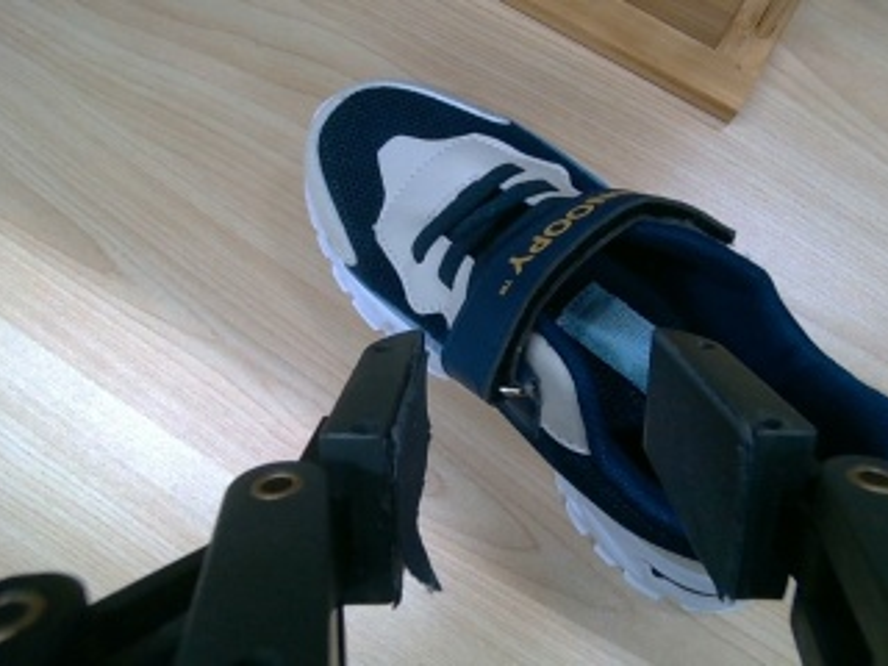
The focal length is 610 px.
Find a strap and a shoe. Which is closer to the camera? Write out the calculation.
Strap: pixel (559, 237), depth ≈ 14.2 cm
Shoe: pixel (425, 228), depth ≈ 18.1 cm
Compare the depths: 14.2 < 18.1
Closer: strap
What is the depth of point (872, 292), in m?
0.24
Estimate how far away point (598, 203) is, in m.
0.15
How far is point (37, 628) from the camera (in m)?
0.05
